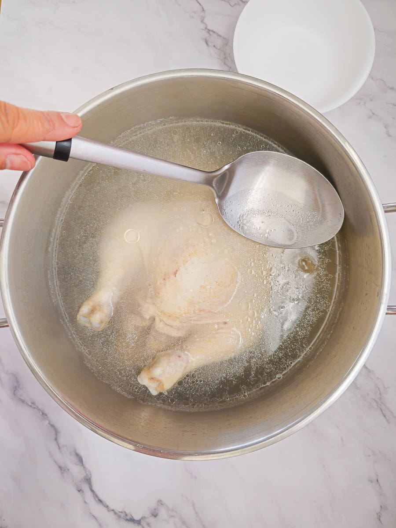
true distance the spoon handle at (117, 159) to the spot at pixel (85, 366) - 188 mm
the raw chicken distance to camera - 426 mm
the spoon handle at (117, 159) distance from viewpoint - 353 mm
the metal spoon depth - 411 mm
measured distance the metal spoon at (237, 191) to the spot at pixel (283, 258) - 74 mm
